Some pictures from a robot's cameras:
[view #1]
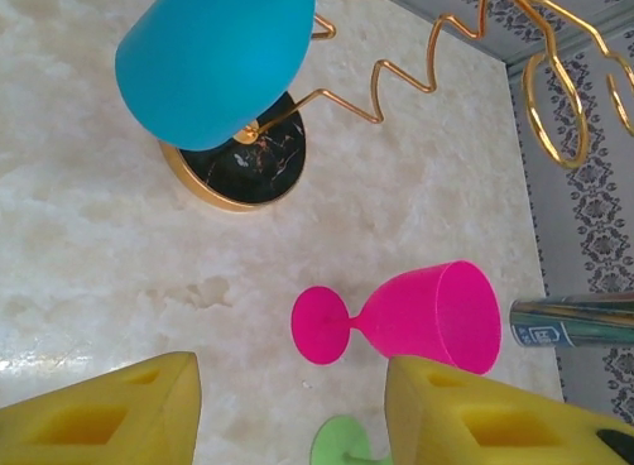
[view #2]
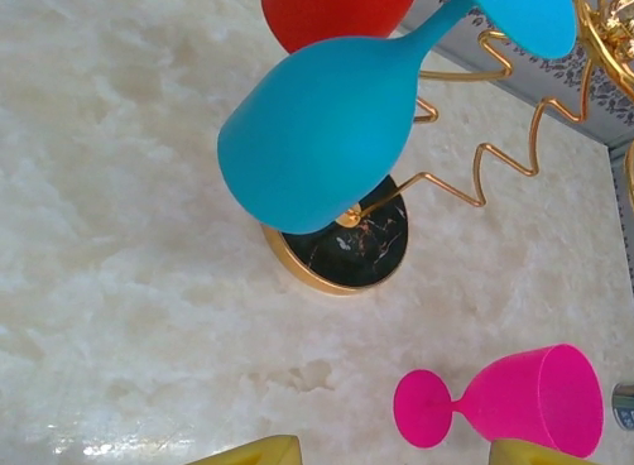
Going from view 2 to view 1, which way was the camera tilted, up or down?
down
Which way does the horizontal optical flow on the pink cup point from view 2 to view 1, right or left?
left
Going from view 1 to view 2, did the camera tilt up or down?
up
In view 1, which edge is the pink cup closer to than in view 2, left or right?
left
